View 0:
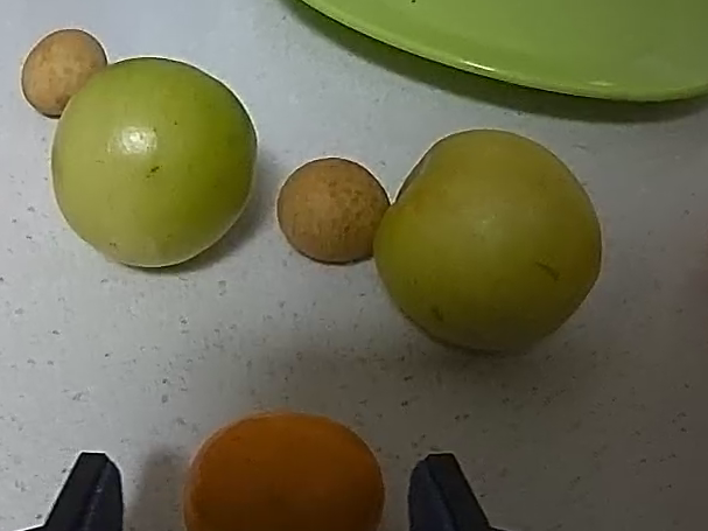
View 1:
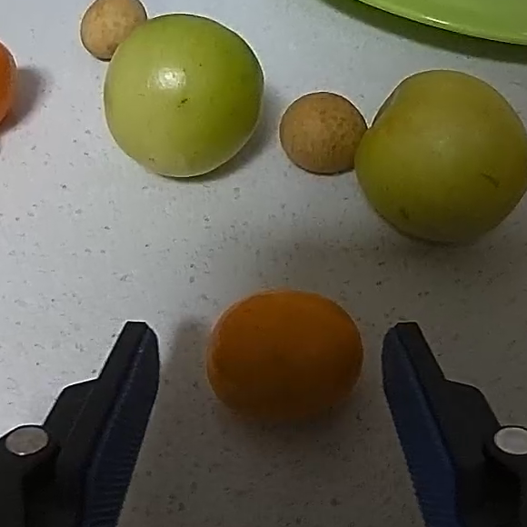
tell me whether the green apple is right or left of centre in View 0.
right
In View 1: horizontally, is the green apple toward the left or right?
right
